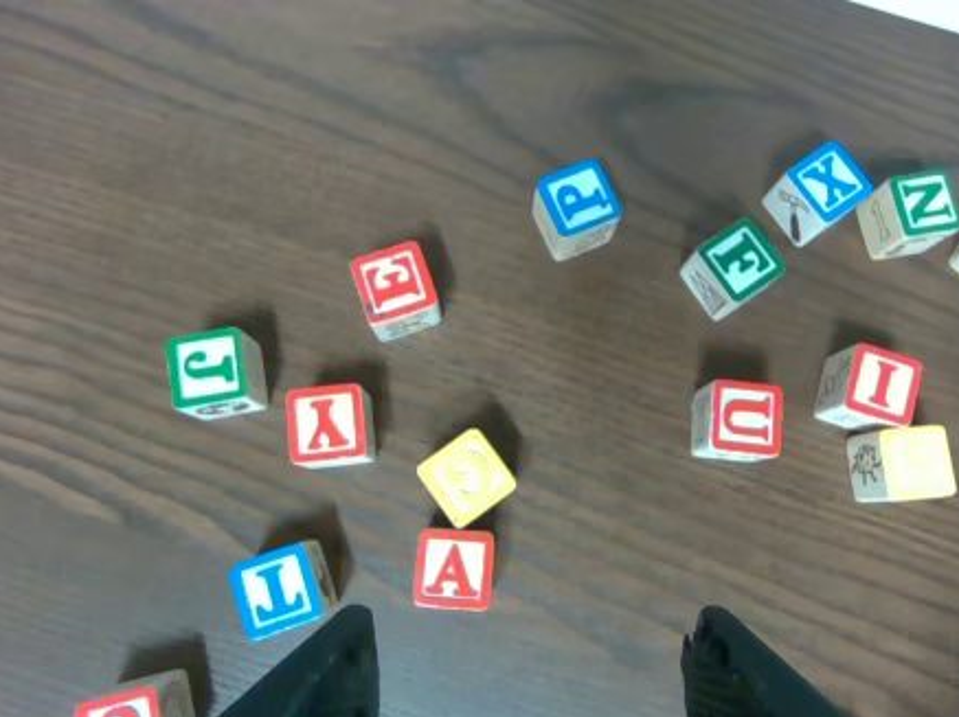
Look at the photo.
From the camera's view, to catch the yellow cube near (466,474) before it topples sideways into the blue-lettered cube near (821,187), put the support on its right or left side? Right
Approaching the yellow cube near (466,474) to sweep it over to the blue-lettered cube near (821,187): come at it from the right or left, in camera terms? Left
